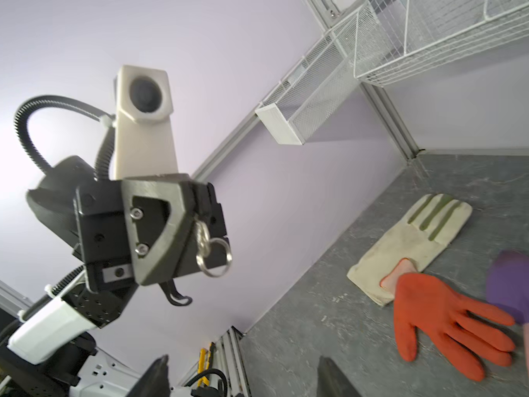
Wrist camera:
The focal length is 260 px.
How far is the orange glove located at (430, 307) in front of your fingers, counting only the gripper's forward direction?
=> Looking down the gripper's axis, the fingertips are behind the orange glove located at (430, 307) by 24.6 centimetres.
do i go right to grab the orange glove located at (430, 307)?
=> Yes.
